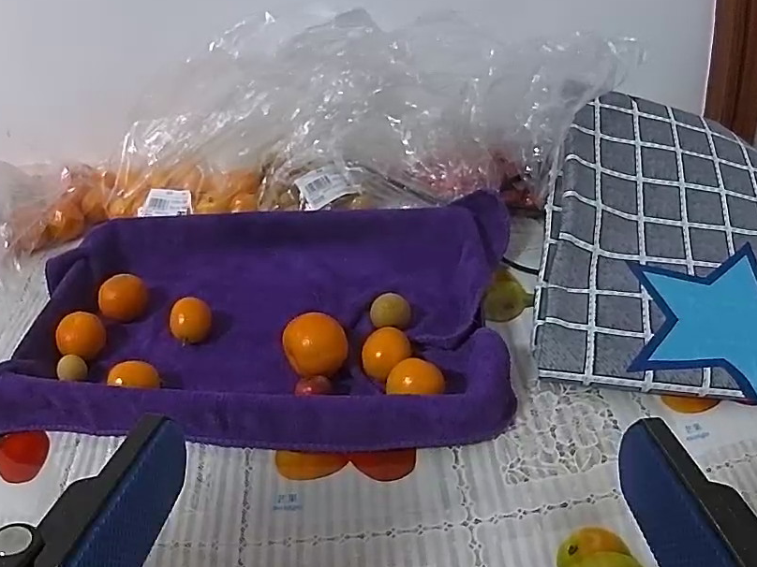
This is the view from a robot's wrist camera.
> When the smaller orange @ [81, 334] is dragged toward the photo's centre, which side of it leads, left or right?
Right.
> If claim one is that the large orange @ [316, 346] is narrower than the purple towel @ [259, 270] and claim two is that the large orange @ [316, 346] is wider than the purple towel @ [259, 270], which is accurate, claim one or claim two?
Claim one.
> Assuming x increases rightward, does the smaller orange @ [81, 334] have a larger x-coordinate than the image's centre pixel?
No.
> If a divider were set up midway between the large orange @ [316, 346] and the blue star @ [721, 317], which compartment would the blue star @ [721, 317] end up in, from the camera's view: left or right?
Right.
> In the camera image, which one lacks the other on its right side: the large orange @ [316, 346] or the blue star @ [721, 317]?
The blue star.
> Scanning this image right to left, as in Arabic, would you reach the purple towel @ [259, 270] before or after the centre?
After.
